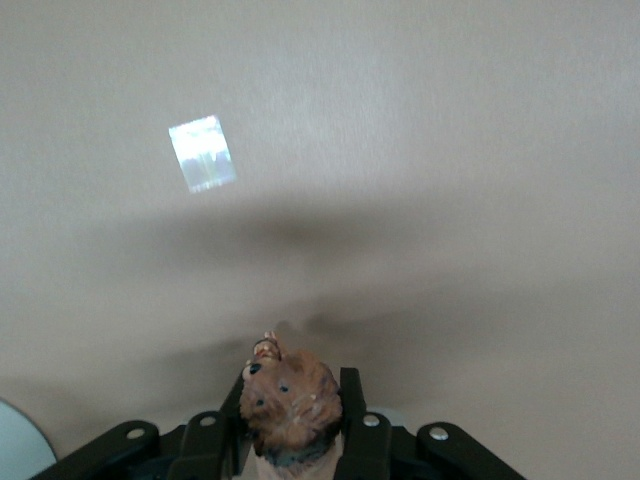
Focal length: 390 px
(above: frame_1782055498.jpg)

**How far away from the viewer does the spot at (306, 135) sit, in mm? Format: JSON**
{"value_mm": 183}

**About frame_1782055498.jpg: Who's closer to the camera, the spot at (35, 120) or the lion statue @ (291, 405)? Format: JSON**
{"value": "lion statue @ (291, 405)"}

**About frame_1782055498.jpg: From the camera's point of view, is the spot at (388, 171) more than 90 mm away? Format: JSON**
{"value": true}

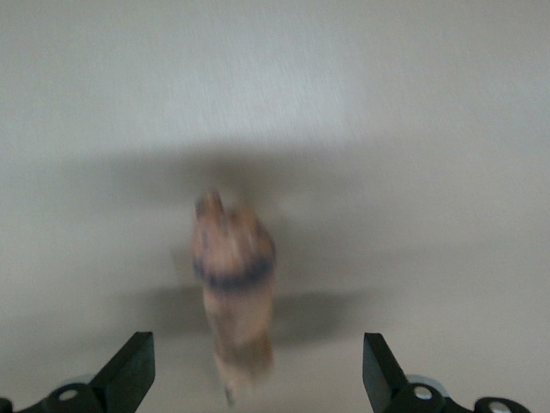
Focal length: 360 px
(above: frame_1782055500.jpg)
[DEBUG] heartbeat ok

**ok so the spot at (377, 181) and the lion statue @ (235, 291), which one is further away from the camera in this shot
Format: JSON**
{"value": "spot at (377, 181)"}

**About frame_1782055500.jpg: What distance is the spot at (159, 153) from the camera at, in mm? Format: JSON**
{"value_mm": 184}

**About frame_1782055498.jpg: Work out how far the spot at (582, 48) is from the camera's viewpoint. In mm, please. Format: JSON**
{"value_mm": 184}

